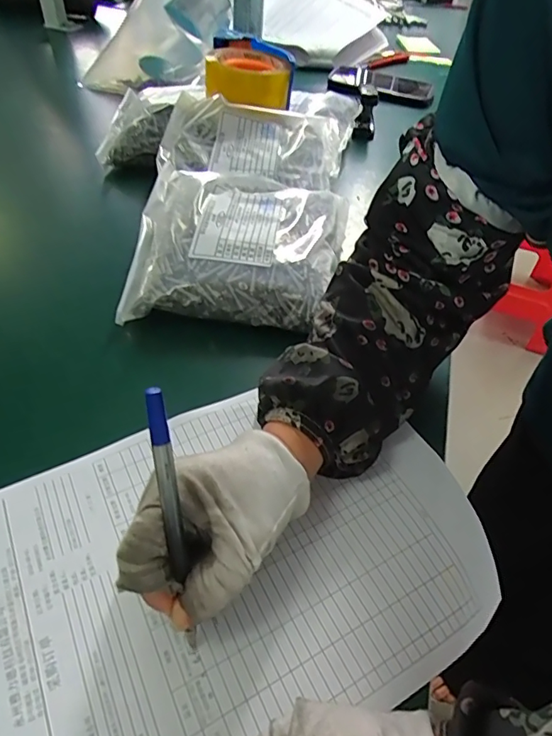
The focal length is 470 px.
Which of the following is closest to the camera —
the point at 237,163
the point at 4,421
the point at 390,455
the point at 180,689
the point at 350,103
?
the point at 180,689

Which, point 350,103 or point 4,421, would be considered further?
point 350,103

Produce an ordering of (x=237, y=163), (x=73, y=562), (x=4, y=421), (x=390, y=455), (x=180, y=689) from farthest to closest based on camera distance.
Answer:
(x=4, y=421) > (x=237, y=163) > (x=390, y=455) > (x=73, y=562) > (x=180, y=689)

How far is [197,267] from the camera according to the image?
386mm

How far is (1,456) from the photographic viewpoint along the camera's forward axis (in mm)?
576

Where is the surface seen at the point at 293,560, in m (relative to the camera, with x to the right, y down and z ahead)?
(0.010, 0.112, 0.274)

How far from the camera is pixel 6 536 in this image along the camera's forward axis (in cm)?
27.6

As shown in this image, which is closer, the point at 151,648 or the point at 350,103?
the point at 151,648

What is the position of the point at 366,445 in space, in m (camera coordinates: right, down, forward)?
(0.055, 0.047, 0.286)

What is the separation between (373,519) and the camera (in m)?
0.293

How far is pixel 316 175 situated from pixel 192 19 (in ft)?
1.497

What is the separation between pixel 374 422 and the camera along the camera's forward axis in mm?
284

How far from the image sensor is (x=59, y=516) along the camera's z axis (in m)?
0.286

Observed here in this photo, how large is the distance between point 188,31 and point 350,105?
0.306 metres

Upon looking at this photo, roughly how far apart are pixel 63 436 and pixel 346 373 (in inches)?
18.35

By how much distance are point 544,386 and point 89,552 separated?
0.472m

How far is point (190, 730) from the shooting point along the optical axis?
0.221m

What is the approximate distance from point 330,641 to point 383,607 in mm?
35

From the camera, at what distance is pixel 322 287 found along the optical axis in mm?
394

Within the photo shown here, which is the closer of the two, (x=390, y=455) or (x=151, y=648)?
(x=151, y=648)

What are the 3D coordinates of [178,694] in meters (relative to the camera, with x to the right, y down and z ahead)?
(-0.047, 0.158, 0.230)

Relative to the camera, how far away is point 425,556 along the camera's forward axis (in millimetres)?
279

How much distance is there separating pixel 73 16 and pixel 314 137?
65.4 centimetres
